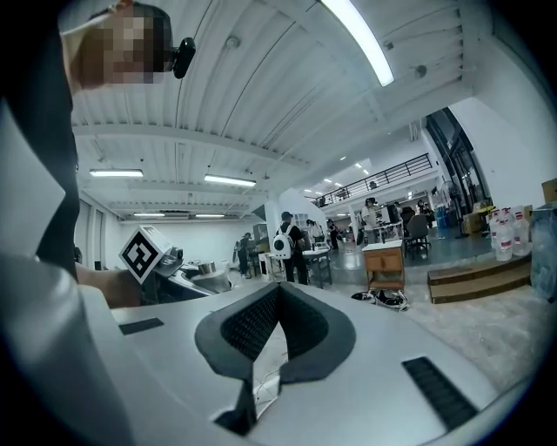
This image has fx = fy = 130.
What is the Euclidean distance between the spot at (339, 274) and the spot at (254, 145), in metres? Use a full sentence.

The straight-line distance between the spot at (339, 274) and the spot at (254, 145) is 3.3 m.

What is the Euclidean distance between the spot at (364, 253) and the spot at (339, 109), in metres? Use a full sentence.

The straight-line distance between the spot at (364, 253) and the spot at (339, 109) is 2.3 m.

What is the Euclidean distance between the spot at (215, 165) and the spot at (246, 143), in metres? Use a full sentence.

The straight-line distance between the spot at (215, 165) and the spot at (246, 143) is 1.0 m.

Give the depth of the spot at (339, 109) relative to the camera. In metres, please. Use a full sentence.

From the viewpoint of this photo, the spot at (339, 109) is 1.5 m away.

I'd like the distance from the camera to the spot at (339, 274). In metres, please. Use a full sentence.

The spot at (339, 274) lies at roughly 2.7 m from the camera.

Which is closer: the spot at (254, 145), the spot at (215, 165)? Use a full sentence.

In the comparison between the spot at (254, 145) and the spot at (215, 165), the closer to the camera is the spot at (254, 145).

